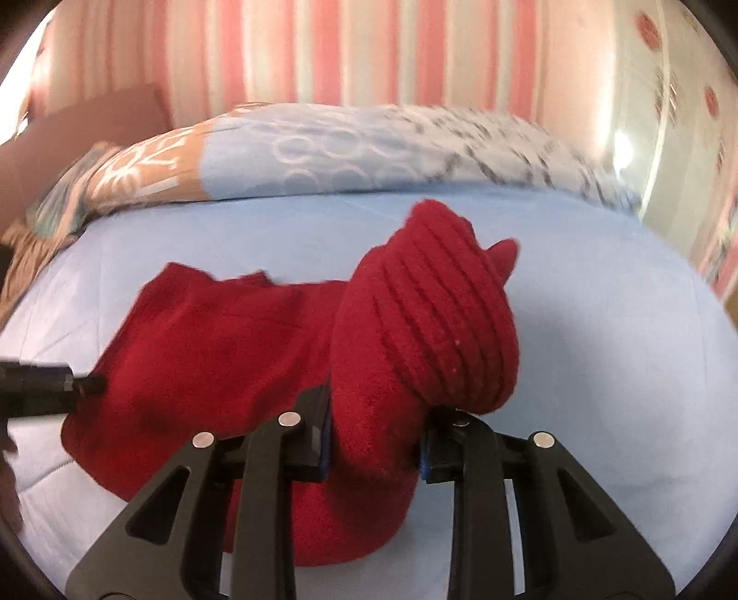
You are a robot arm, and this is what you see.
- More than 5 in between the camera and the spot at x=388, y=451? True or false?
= false
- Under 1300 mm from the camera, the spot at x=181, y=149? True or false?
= true
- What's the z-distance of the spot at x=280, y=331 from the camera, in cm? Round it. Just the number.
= 24
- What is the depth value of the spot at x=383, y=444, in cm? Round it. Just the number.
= 7
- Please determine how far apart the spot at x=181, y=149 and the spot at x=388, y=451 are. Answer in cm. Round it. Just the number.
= 78
